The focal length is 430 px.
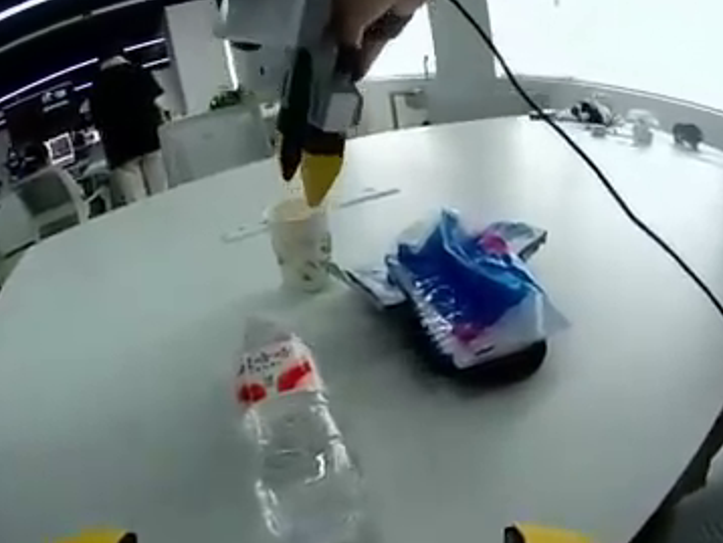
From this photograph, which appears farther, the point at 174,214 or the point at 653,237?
the point at 174,214

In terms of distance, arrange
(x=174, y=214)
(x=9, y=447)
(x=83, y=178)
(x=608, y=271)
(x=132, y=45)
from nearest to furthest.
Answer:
(x=9, y=447) < (x=608, y=271) < (x=174, y=214) < (x=83, y=178) < (x=132, y=45)

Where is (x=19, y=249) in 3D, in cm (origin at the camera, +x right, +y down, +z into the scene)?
(-418.9, -49.0, 405.4)

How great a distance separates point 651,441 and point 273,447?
23.1cm

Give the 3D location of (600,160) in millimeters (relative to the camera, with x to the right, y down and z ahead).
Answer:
(568, -286, 882)

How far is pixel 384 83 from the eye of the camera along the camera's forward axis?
3730 mm

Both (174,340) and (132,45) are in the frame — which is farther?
(132,45)

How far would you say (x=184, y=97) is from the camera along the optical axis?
5.179m

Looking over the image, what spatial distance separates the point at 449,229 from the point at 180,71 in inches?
235.80

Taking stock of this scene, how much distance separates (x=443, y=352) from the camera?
274 mm

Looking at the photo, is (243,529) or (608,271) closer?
(243,529)

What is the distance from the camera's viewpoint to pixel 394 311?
37.3 cm

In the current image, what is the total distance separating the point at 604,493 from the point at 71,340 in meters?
0.523

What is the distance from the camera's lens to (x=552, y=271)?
41.1cm

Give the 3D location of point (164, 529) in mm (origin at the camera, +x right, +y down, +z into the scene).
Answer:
(-111, 144, 190)

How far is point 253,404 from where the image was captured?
210 mm

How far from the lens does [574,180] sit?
0.719m

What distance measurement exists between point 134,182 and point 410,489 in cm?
287.3

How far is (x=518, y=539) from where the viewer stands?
9.1cm

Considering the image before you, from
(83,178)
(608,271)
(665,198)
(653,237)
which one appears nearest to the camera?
(608,271)

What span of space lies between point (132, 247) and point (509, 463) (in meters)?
0.681

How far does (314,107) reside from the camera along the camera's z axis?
0.981ft

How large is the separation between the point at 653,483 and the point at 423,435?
0.149 metres
